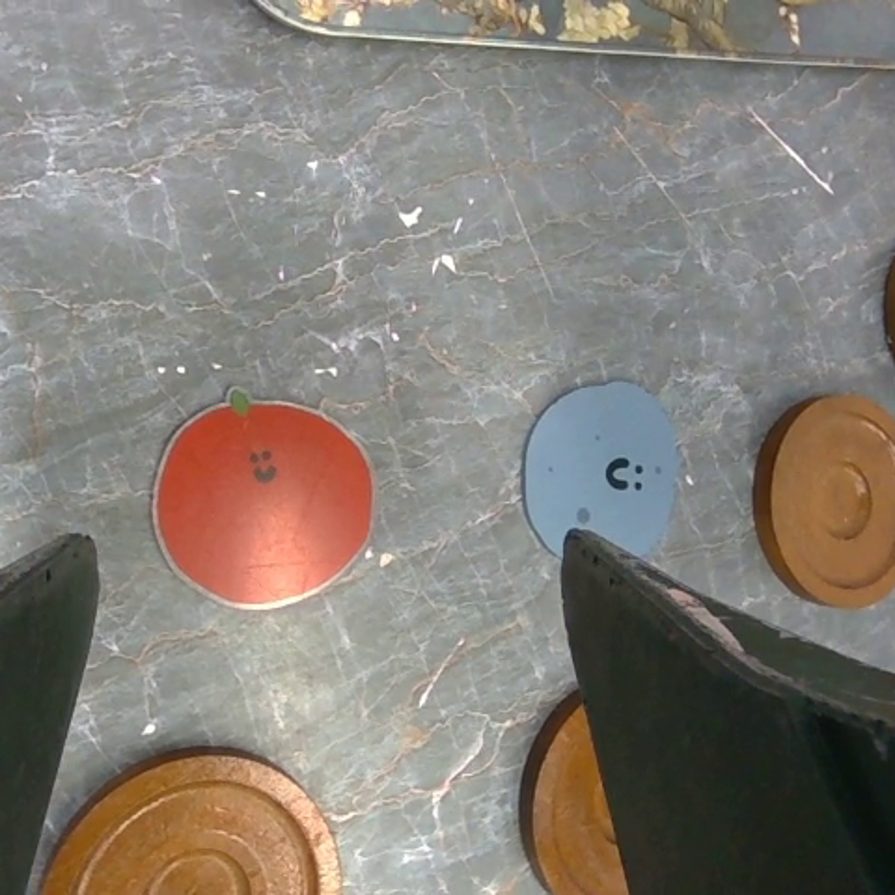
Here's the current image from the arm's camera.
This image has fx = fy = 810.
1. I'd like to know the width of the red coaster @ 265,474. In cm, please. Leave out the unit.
8.6
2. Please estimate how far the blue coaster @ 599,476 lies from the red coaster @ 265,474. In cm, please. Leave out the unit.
15.5
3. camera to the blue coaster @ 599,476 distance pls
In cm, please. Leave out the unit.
36.4
